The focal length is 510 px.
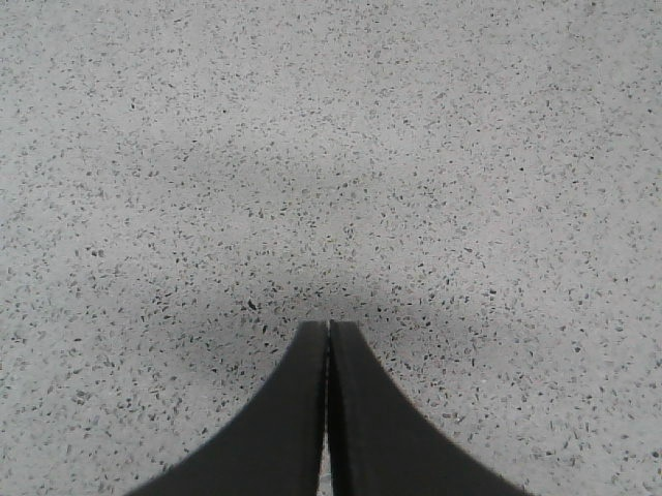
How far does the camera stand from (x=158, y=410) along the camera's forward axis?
0.229 metres

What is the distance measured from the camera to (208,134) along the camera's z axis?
291mm

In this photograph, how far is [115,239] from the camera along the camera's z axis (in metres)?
0.264

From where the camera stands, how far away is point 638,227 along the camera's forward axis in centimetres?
26.7

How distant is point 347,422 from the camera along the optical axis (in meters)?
0.075

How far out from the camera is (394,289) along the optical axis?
25.2cm

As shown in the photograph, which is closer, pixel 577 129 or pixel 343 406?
pixel 343 406

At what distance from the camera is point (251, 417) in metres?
0.075

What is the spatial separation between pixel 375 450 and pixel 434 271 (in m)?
0.196

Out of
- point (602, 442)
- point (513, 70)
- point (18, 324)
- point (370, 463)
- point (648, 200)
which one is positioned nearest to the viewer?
point (370, 463)

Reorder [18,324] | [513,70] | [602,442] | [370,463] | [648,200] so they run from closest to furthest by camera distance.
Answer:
1. [370,463]
2. [602,442]
3. [18,324]
4. [648,200]
5. [513,70]

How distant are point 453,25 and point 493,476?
317 millimetres

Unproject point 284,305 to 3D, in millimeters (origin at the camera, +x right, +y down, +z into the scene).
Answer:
(-21, 34, 249)

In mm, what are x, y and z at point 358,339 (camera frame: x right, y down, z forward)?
(6, 21, 103)

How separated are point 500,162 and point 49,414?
0.256m

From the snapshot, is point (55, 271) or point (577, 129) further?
point (577, 129)

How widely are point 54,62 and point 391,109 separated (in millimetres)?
206

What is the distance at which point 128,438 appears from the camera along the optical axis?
0.225 meters

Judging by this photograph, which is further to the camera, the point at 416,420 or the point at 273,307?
the point at 273,307

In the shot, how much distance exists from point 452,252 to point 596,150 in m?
0.106

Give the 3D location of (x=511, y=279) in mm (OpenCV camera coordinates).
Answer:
(92, 22, 255)

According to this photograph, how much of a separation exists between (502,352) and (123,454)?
6.90 inches

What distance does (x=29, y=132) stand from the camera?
11.46 inches
